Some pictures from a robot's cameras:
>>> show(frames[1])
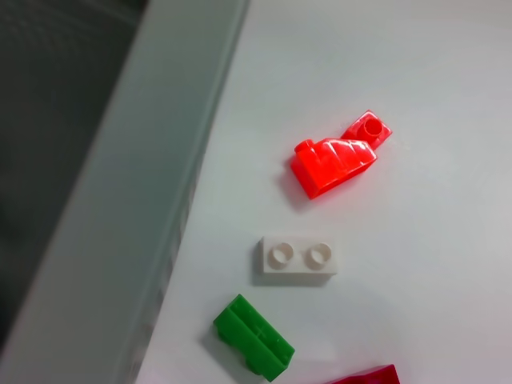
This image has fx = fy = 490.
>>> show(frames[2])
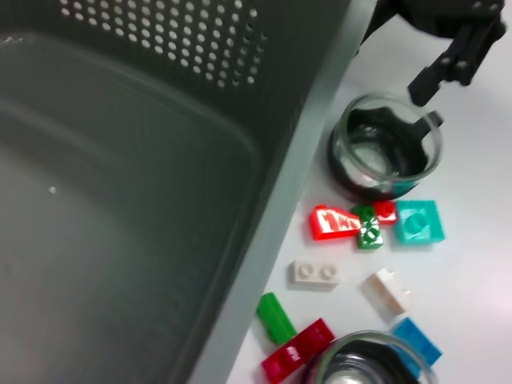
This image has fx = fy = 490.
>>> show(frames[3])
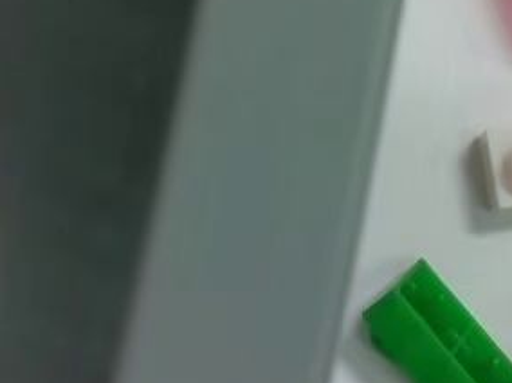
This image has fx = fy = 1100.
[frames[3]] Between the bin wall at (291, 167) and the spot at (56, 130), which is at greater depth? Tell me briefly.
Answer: Farther: the spot at (56, 130)
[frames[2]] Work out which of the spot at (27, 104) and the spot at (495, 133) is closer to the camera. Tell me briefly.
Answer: That would be the spot at (27, 104).
